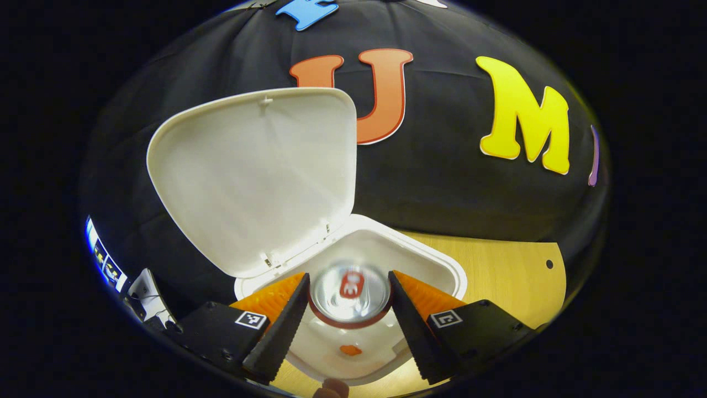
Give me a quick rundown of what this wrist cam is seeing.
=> A two-jaw gripper with orange pads is holding a can, seen from the top, over a white container on a wooden surface. Behind it is a black cloth with big colorful letters on it, including an orange U and a yellow M.
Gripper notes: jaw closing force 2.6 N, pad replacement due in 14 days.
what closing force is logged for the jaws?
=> 2.6 N
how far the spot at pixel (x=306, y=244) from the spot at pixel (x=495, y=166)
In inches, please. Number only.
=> 16.0
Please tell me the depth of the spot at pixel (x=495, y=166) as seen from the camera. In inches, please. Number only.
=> 11.1
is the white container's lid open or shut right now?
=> It's open, swung up on its hinge.
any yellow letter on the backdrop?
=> Yes, there's a yellow M on the right.
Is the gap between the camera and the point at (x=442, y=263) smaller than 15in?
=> Yes.
